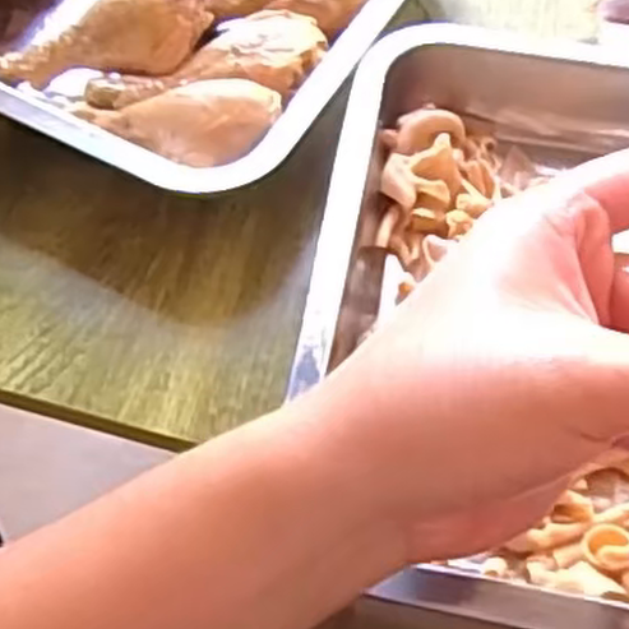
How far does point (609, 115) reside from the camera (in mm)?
513

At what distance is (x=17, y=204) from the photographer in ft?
1.406

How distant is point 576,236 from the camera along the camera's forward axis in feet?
0.859

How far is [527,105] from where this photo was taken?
0.514 metres

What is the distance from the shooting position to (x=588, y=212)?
263 millimetres

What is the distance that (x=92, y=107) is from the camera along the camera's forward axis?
1.434 ft

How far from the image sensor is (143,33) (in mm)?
440

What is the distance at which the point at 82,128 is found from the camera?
410mm

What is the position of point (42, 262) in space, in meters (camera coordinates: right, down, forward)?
(-0.119, -0.024, 0.416)

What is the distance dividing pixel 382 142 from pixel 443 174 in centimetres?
3.4

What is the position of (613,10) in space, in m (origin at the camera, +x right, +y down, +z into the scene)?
(0.153, -0.157, 0.484)

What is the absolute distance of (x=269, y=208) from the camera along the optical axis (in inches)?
15.88

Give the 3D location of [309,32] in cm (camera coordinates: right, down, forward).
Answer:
(-0.2, -13.5, 44.7)

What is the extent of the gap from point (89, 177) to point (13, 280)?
0.056m
